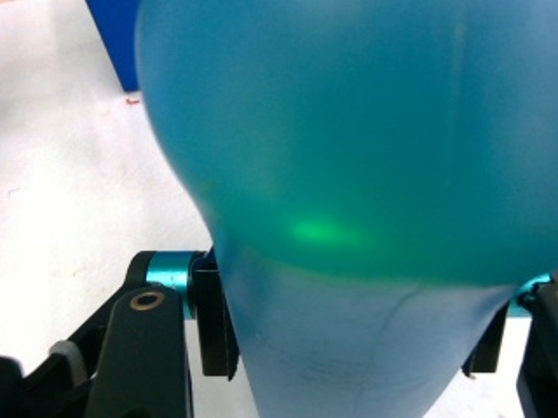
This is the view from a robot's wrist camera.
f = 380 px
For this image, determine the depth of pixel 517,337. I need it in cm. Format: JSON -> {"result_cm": 17.5}
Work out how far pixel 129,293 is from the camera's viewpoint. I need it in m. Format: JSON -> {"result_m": 0.072}
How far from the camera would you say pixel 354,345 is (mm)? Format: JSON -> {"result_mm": 66}
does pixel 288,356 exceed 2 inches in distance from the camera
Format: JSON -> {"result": true}
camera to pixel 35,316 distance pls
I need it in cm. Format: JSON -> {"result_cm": 19.2}
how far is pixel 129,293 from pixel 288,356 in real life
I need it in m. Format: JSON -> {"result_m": 0.032}
